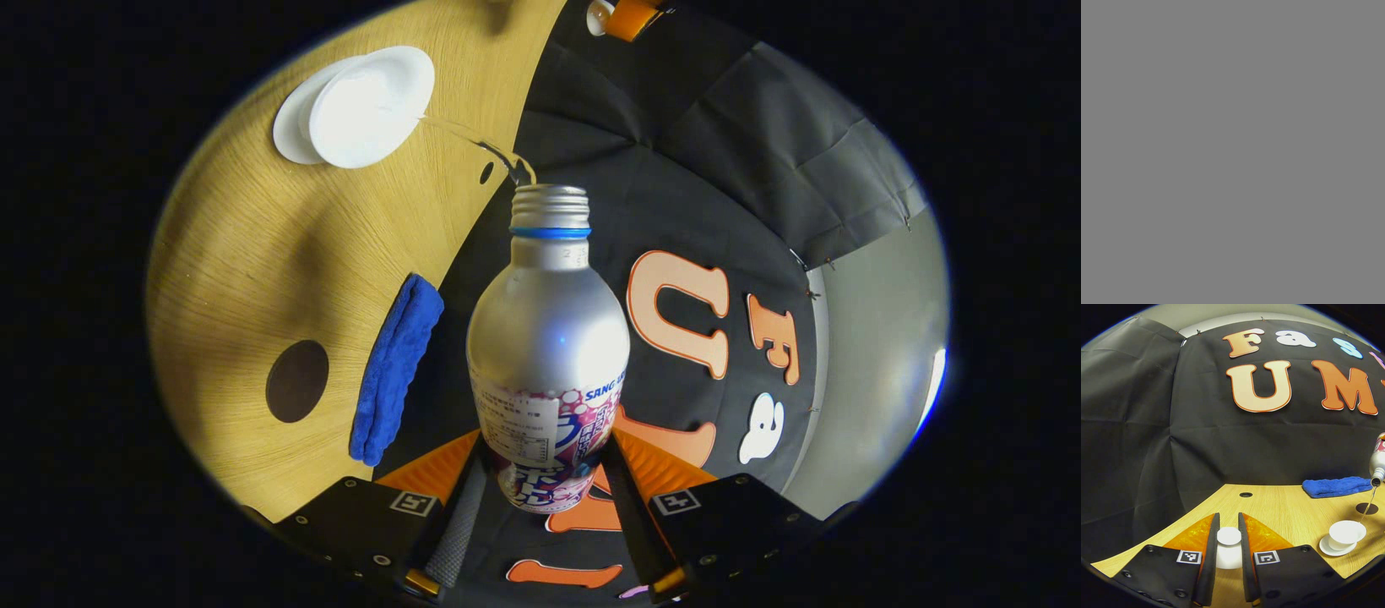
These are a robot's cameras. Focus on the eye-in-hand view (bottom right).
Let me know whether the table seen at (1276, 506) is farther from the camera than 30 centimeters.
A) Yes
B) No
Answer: A)
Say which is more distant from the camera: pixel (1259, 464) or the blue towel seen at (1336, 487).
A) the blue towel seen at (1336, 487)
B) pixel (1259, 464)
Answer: B)
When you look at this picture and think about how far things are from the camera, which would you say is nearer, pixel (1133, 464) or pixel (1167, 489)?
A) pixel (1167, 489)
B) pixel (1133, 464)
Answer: B)
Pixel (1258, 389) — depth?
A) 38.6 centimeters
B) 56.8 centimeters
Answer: B)
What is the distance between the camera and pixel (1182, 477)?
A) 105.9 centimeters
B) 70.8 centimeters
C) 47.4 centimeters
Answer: B)
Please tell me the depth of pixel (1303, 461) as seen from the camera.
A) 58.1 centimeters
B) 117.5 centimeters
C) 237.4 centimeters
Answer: A)
